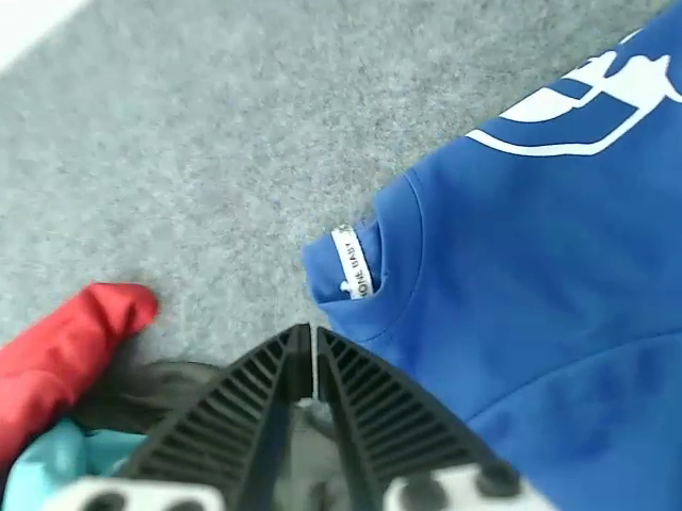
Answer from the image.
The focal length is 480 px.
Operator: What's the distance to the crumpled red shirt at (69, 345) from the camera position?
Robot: Looking through the camera, the crumpled red shirt at (69, 345) is about 25.4cm away.
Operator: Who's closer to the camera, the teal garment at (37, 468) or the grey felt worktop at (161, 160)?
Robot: Comparing the teal garment at (37, 468) with the grey felt worktop at (161, 160), the nearer to the camera is the teal garment.
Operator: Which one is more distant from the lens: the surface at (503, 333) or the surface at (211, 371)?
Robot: Comparing the surface at (503, 333) with the surface at (211, 371), the object at greater depth is the surface at (211, 371).
